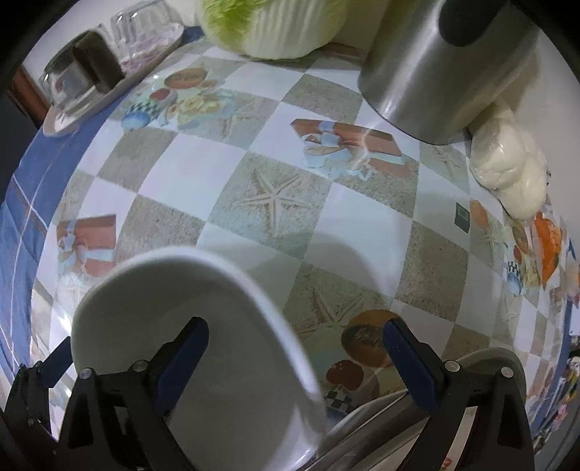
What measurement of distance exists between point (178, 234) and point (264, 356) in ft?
0.312

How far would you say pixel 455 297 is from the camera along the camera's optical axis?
0.140 m

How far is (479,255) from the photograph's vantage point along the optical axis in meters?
0.150

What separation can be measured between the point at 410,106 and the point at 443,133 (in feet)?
0.154

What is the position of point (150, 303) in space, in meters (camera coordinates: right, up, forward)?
(-0.075, -0.025, 0.097)

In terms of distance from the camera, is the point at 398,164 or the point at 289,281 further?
the point at 398,164

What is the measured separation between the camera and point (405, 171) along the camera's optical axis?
0.518 feet

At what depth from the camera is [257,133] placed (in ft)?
0.495

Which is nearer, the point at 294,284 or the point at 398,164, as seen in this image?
the point at 294,284

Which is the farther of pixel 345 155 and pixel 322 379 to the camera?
pixel 345 155

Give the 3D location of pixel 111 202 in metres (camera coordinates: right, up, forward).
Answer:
(-0.145, 0.042, 0.130)

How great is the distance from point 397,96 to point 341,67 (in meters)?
0.091

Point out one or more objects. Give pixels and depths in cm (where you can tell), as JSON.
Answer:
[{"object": "cabbage", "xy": [268, 25]}, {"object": "tablecloth", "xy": [275, 202], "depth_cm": 14.1}, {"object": "metal pot", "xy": [442, 69]}, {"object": "bowl", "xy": [241, 350], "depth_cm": 12.4}]

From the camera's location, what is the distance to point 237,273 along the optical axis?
0.235 feet

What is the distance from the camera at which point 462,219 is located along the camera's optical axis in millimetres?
155

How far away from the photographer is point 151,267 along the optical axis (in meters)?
0.072

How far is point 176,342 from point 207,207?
0.293 feet

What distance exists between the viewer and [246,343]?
124 millimetres
